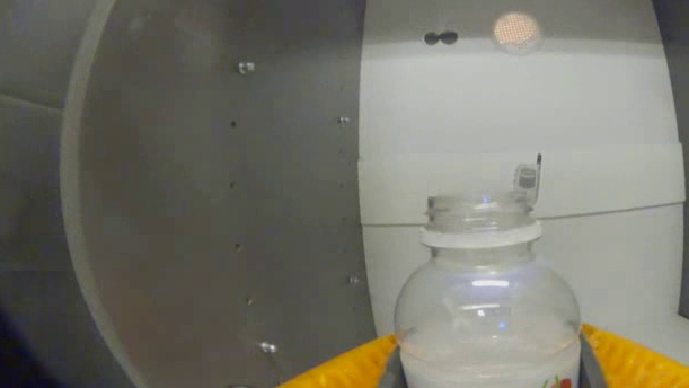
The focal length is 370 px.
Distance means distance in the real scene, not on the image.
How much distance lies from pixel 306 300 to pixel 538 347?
0.635 ft

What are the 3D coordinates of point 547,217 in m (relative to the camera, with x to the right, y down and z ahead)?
(0.214, 0.034, 0.342)

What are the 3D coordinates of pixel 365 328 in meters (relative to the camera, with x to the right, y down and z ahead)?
(0.012, 0.170, 0.381)

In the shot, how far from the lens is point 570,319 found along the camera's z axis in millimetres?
94

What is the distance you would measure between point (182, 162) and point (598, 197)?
0.388 m

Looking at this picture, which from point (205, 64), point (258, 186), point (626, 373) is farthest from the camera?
point (258, 186)

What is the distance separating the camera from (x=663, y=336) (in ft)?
0.848

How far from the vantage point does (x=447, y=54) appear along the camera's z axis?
366mm

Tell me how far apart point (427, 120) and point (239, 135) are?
0.797ft

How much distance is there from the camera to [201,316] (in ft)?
0.503

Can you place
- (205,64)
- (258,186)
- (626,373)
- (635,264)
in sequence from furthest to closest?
1. (635,264)
2. (258,186)
3. (205,64)
4. (626,373)

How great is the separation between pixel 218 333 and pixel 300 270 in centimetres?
10.2

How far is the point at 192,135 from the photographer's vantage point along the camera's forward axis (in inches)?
6.16

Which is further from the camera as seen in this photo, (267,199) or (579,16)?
(579,16)

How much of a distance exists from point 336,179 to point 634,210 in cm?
33.0

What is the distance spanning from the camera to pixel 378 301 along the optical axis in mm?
408

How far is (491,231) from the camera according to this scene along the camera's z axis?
10.0cm

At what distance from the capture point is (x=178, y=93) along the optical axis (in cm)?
14.3

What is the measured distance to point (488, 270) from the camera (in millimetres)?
100

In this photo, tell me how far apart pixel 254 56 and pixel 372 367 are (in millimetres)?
186

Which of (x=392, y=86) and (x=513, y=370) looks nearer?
(x=513, y=370)

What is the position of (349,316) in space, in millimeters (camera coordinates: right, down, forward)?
(-4, 134, 337)

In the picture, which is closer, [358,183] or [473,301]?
[473,301]
